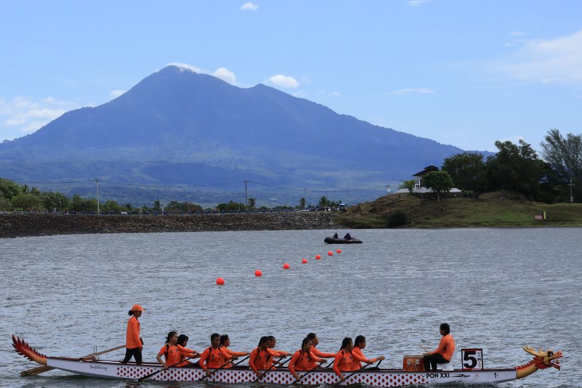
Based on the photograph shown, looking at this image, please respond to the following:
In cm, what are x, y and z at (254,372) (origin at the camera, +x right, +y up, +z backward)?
(-160, -773, -3419)

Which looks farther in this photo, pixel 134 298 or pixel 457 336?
pixel 134 298

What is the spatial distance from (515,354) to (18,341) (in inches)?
948

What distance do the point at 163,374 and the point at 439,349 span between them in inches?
467

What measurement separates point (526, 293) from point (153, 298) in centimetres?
3159

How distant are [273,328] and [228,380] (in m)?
14.6

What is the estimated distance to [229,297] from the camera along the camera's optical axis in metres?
66.7

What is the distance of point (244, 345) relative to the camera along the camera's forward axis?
4291 cm

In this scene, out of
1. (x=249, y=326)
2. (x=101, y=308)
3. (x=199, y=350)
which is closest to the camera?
(x=199, y=350)

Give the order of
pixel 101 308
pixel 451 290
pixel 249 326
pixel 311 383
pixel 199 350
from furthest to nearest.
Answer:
pixel 451 290 > pixel 101 308 > pixel 249 326 > pixel 199 350 > pixel 311 383

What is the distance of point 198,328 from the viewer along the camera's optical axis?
49122mm

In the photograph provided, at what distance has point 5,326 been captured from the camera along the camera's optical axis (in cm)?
5075

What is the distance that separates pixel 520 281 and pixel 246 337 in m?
41.1

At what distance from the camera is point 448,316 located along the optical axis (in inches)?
2134

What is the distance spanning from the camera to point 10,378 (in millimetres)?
35827

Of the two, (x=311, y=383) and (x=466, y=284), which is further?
(x=466, y=284)

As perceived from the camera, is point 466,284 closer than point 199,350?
No

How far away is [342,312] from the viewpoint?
56859mm

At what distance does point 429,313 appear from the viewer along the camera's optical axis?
55.8 m

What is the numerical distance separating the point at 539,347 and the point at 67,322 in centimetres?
2989

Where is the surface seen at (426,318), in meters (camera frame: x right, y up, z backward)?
(9.05, -8.35, -52.94)

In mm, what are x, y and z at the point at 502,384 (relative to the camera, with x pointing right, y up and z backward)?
(9026, -8151, -33724)

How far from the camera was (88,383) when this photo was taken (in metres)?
34.9
